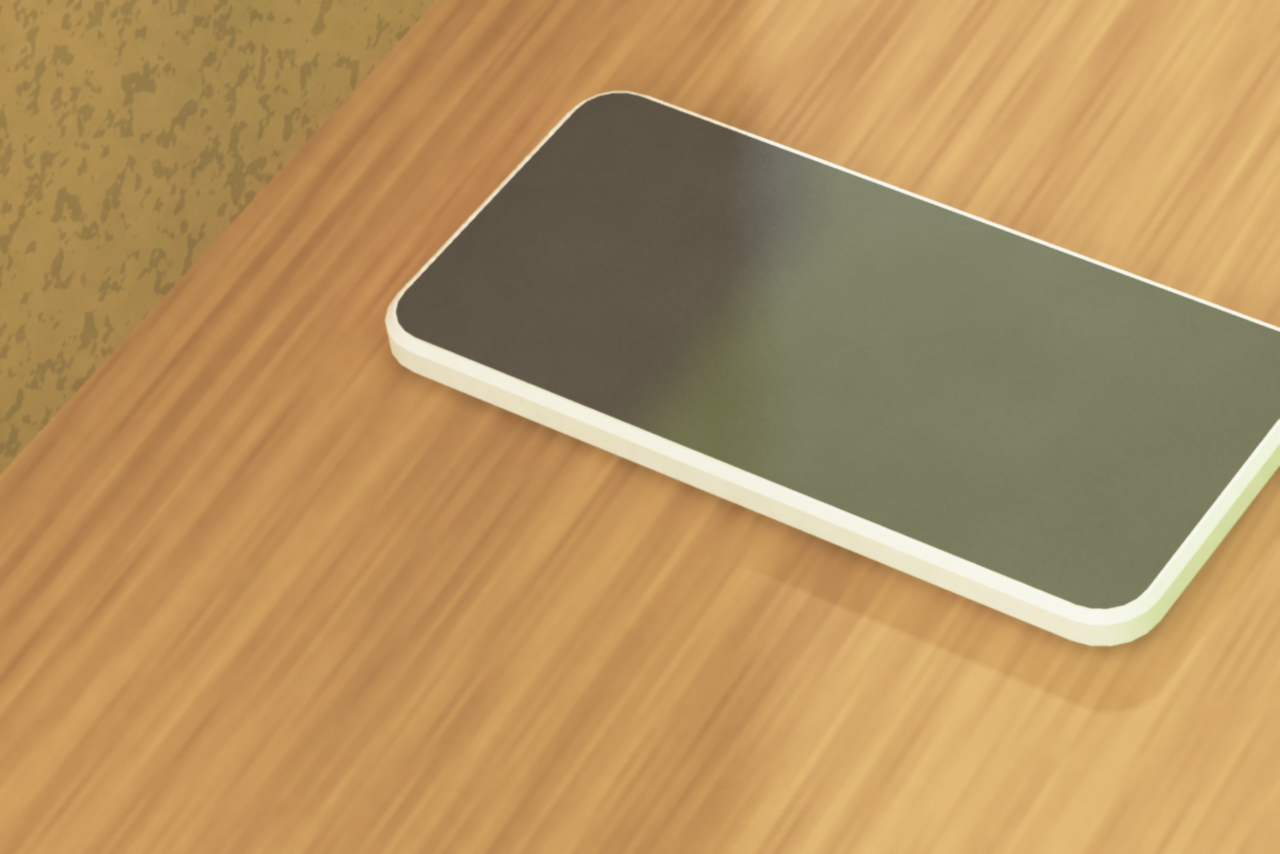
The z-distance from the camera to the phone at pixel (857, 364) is 86.8 centimeters.
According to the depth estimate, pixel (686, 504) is 86.1 centimeters from the camera.
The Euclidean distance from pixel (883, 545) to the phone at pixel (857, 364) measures 4.1 centimeters.
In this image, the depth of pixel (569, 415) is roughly 87.0 centimeters.
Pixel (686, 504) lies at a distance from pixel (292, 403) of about 7.5 centimeters.
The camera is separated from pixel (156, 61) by 88.5 centimeters.
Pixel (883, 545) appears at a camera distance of 84.1 centimeters.
